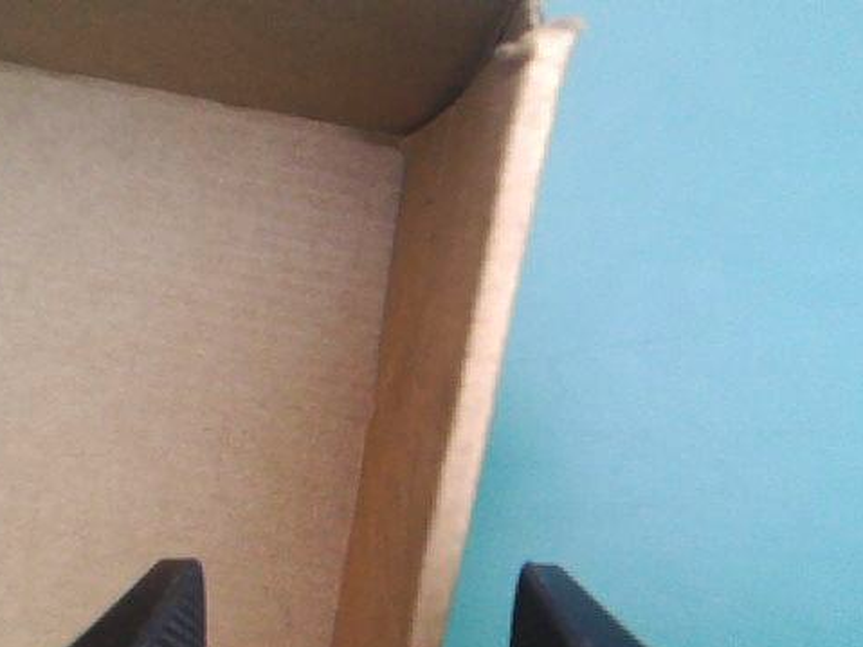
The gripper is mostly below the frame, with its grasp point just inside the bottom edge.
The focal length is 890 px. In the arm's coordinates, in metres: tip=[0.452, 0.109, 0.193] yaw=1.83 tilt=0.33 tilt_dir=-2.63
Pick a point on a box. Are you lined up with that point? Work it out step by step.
Box: at (143, 280)
Spot straight below the gripper: (373, 556)
Offset right in the image ≈ -0.046 m
Offset up in the image ≈ 0.050 m
Image right, in the arm's axes = (cos(yaw), sin(yaw)) = (cos(1.83), sin(1.83)) = (-0.256, 0.967)
Image up, in the arm's axes = (-sin(yaw), cos(yaw)) = (-0.967, -0.256)
Move = offset right × image right + offset up × image up = -0.046 × (-0.256, 0.967) + 0.050 × (-0.967, -0.256) = (-0.037, -0.057) m
New position = tip + move = (0.452, 0.109) + (-0.037, -0.057) = (0.415, 0.052) m
Length of the move = √((-0.037)² + (-0.057)²) = 0.068 m
Lined up (within 0.02 m)? 0.068 ≥ 0.02, so no
